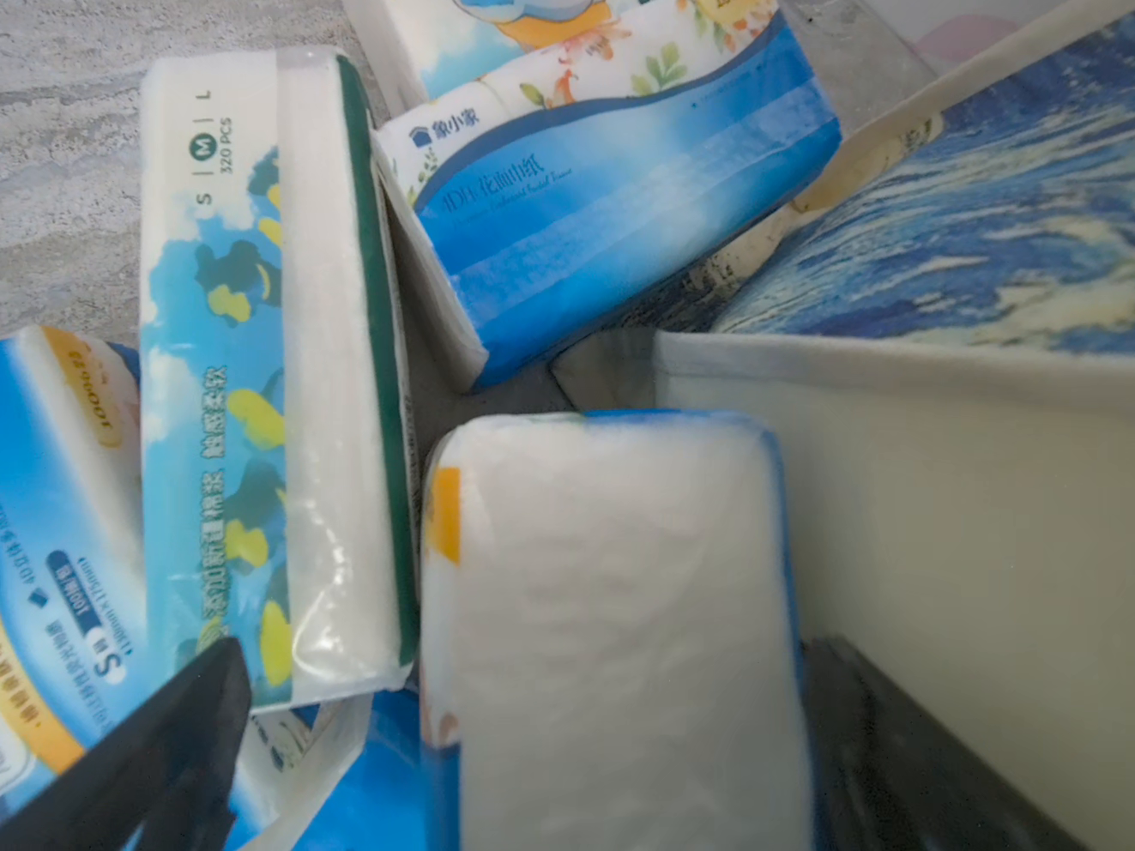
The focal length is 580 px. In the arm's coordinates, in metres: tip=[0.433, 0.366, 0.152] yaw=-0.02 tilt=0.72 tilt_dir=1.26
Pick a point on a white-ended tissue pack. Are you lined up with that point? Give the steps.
White-ended tissue pack: at (613, 716)
Going straight down, the gripper lands at: (543, 672)
Gap right in the image ≈ 0.010 m
Gap up in the image ≈ -0.006 m
Image right, in the arm's axes = (cos(yaw), sin(yaw)) = (cos(-0.02), sin(-0.02)) = (1.000, -0.020)
Image up, in the arm's axes = (-sin(yaw), cos(yaw)) = (0.020, 1.000)
Move = gap right * image right + gap up * image up = 0.010 * (1.000, -0.020) + (-0.006) * (0.020, 1.000) = (0.010, -0.006) m
New position = tip + move = (0.433, 0.366) + (0.010, -0.006) = (0.443, 0.360) m
Length of the move = sqrt(0.010^2 + (-0.006)^2) = 0.012 m
Lined up (within 0.02 m)? 0.012 < 0.02, so yes
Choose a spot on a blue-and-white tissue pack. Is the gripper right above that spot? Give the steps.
Blue-and-white tissue pack: at (607, 155)
Going straight down, the gripper lands at: (543, 672)
Gap right in the image ≈ 0.028 m
Gap up in the image ≈ 0.112 m
Image right, in the arm's axes = (cos(yaw), sin(yaw)) = (cos(-0.02), sin(-0.02)) = (1.000, -0.020)
Image up, in the arm's axes = (-sin(yaw), cos(yaw)) = (0.020, 1.000)
Move = gap right * image right + gap up * image up = 0.028 * (1.000, -0.020) + 0.112 * (0.020, 1.000) = (0.030, 0.111) m
New position = tip + move = (0.433, 0.366) + (0.030, 0.111) = (0.463, 0.477) m
Length of the move = sqrt(0.030^2 + 0.111^2) = 0.115 m
Lined up (within 0.02 m)? 0.115 >= 0.02, so no
